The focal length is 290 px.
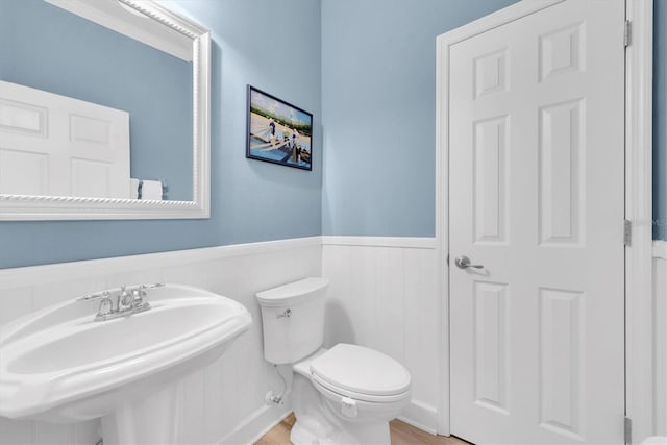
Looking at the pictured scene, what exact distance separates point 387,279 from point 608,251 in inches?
38.7

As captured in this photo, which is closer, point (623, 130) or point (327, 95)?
point (623, 130)

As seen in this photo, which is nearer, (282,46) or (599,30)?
(599,30)

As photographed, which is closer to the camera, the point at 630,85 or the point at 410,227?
the point at 630,85

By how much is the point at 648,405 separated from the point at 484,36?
1.65 m

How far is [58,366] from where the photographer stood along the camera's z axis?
0.74 m

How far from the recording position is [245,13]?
1.44 m

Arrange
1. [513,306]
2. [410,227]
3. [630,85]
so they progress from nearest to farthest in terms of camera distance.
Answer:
[630,85]
[513,306]
[410,227]

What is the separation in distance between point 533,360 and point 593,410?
246 mm

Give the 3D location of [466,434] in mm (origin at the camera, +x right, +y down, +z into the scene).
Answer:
(677, 1079, 1465)

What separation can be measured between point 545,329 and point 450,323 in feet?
1.33

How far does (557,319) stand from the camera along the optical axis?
49.0 inches

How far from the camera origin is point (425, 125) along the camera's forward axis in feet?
5.17

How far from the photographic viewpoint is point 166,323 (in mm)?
975

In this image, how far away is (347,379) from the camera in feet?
3.92

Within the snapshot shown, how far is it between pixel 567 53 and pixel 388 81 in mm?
831

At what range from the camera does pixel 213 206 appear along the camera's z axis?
131cm

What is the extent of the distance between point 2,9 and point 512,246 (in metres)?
1.97

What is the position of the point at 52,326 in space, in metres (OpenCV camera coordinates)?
(-0.78, 0.29, 0.80)

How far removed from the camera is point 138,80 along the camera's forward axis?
3.52 feet

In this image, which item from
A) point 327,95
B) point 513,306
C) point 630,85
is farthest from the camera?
point 327,95

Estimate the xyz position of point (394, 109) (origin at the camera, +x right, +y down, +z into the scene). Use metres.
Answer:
(0.36, -0.66, 1.68)

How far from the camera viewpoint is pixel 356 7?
1.81 meters
